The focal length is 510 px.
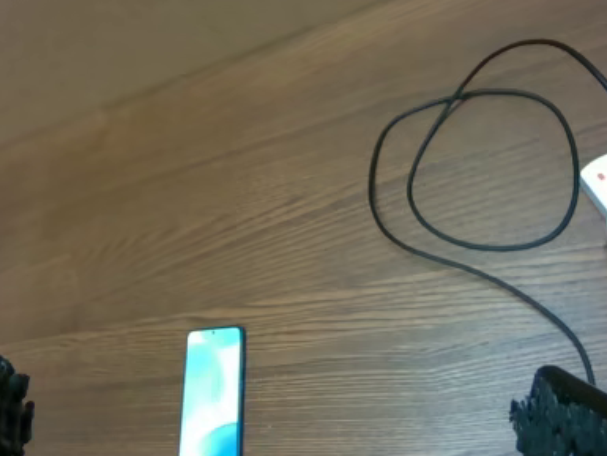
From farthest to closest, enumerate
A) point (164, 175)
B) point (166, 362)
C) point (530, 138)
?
point (164, 175)
point (166, 362)
point (530, 138)

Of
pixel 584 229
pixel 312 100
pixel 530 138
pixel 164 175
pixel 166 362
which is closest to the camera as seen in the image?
pixel 584 229

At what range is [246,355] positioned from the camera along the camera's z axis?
56.8 centimetres

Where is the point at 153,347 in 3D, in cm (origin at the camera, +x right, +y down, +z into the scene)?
(-18.3, 14.5, 62.3)

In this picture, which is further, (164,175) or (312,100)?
(164,175)

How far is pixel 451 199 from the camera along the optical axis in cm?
53.3

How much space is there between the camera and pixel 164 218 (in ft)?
2.26

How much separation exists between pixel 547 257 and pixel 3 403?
0.48 metres

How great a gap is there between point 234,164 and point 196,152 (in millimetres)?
74

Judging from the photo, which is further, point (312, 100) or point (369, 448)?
point (312, 100)

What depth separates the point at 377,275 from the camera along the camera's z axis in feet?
1.77

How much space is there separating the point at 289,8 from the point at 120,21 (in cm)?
23.2

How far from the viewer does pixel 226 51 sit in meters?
0.74

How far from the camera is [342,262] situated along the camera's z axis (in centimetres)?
56.0

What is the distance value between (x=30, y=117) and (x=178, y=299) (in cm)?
48.0

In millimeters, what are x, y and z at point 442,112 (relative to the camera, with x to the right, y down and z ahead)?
(154, -128, 570)

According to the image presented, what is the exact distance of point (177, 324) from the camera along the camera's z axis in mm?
620

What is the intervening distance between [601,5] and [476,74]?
0.14 meters

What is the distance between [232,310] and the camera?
59.6 centimetres

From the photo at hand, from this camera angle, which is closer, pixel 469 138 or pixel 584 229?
pixel 584 229

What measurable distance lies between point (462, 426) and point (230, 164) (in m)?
0.41

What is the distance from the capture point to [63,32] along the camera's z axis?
0.69m

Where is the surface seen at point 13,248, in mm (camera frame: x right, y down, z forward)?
(-466, 33, 803)
